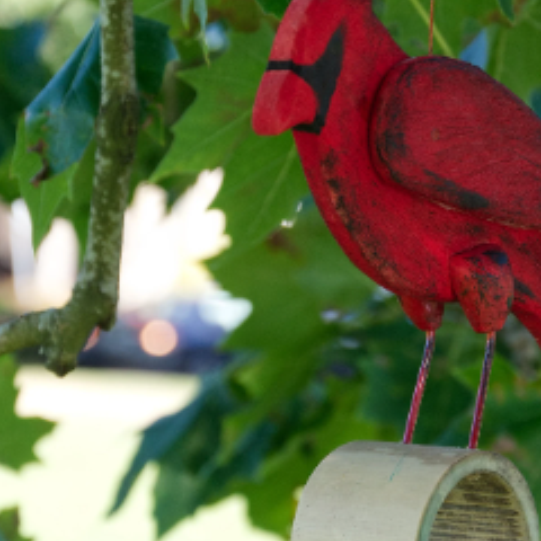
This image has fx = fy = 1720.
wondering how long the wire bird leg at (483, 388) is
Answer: 0.041 metres
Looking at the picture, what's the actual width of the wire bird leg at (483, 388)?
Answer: 0.003 metres
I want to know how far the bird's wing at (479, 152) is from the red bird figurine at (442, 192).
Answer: 0.019 metres
